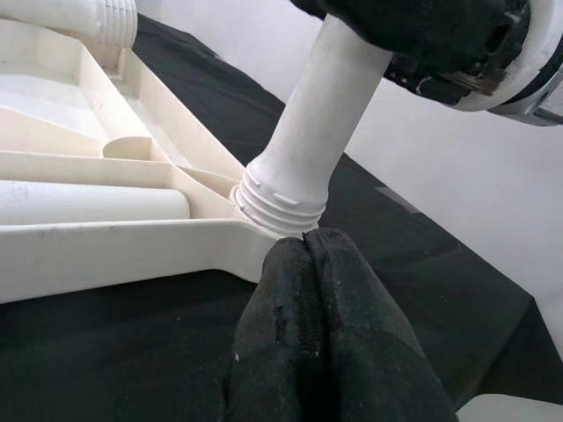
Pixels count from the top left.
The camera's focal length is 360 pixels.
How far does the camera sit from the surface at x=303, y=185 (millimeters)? 206 mm.
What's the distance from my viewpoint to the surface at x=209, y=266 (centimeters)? 21.6 cm.
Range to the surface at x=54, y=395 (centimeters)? 12.8 cm.
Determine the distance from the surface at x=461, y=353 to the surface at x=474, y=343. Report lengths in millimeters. 29 mm.
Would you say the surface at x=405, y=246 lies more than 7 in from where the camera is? Yes.
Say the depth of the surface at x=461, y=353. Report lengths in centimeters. 27.3 cm.
